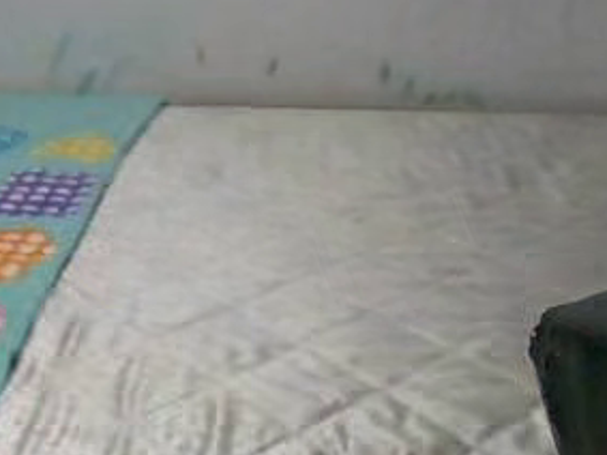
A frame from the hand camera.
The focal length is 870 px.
How far is the spot at pixel x=492, y=340 from where the picture was taken (inches)? -> 32.1in
I'd like to know how much farther the spot at pixel x=196, y=198 is than the spot at pixel x=573, y=348 from where the camera is. Measure in inches. -> 39.0in
What's the 3D distance the spot at pixel x=578, y=447 to the spot at pixel x=492, y=340 (inches)? -> 28.9in
For this image, determine the depth of the spot at pixel x=408, y=230. Measure in inches. -> 40.2in
Does the gap between the lens and the spot at pixel x=187, y=202 exceed 100in? -> no
Depth reading at the spot at pixel x=393, y=129 (inches)? -> 52.8in
